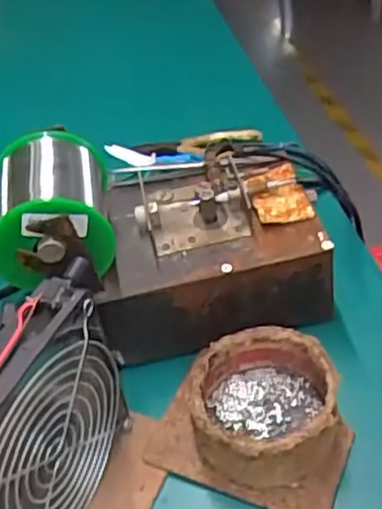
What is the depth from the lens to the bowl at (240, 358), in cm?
38.0
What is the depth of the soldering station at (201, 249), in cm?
45.1
